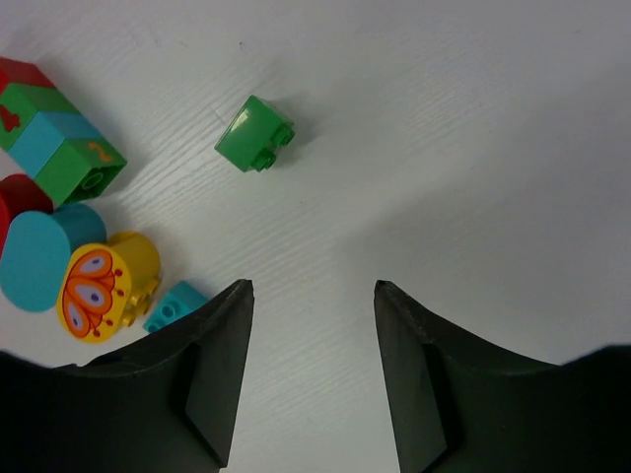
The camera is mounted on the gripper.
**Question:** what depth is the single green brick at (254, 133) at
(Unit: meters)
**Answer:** Around 0.182 m.

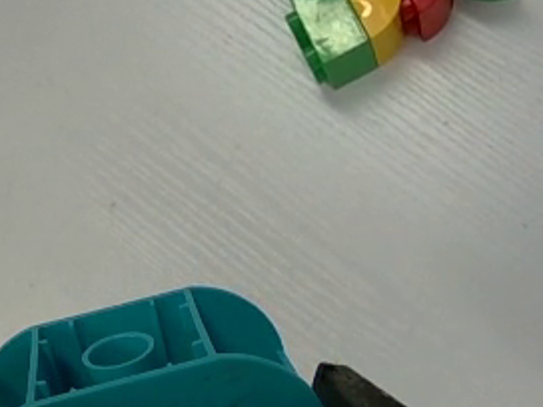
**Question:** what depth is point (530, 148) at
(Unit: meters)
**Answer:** Around 0.314 m.

